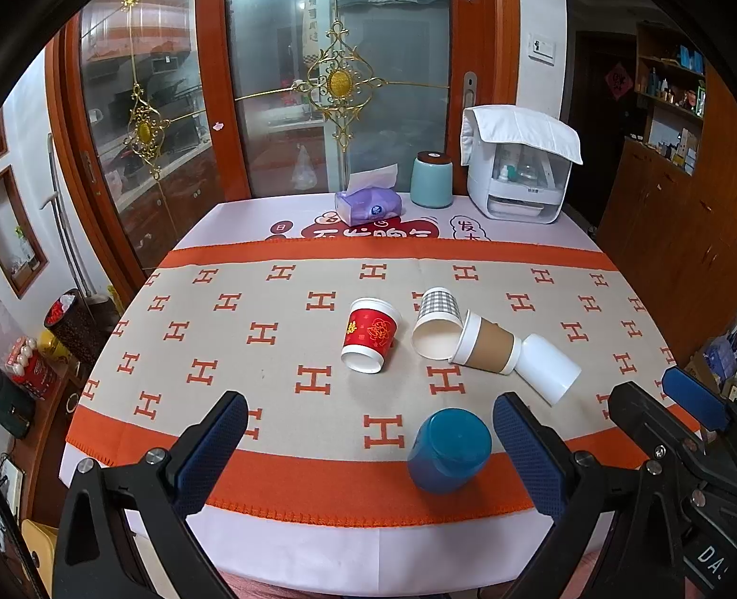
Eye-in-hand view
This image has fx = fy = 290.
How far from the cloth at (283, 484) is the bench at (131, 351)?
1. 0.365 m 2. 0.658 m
1

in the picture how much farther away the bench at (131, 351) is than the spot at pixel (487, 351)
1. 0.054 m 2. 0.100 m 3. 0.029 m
1

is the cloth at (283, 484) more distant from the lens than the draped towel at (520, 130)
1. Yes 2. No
2

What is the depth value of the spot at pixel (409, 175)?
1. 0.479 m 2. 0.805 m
2

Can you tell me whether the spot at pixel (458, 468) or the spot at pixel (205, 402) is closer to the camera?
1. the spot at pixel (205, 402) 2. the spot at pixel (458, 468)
2

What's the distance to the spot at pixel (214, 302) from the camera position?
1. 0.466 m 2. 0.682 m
1

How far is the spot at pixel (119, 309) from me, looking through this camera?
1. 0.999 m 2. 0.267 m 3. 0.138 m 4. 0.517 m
1

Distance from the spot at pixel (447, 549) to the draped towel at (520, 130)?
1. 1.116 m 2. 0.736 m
2

